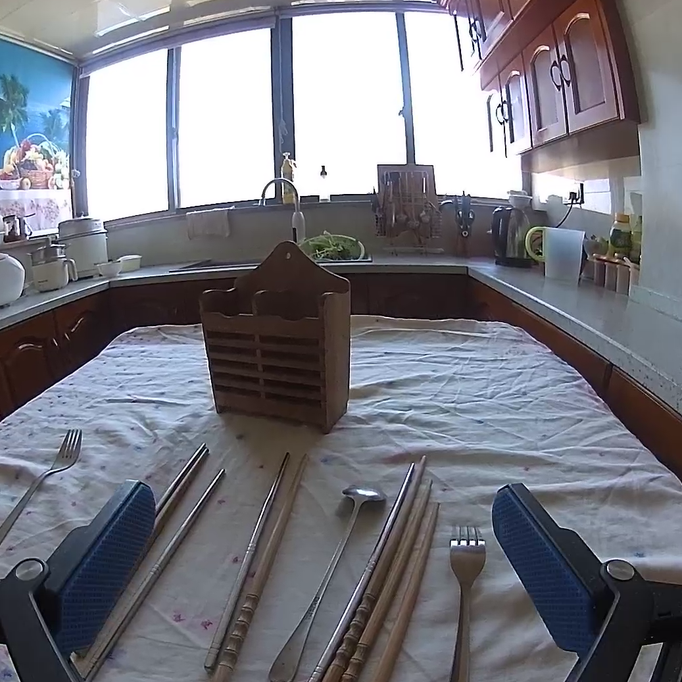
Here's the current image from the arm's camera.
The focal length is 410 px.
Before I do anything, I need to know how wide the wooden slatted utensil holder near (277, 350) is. roughly 15.8cm
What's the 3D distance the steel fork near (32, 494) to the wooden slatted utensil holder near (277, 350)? roughly 27.9cm
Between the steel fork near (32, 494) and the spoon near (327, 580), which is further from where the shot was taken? the steel fork
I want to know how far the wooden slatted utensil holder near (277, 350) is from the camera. roughly 39.4cm
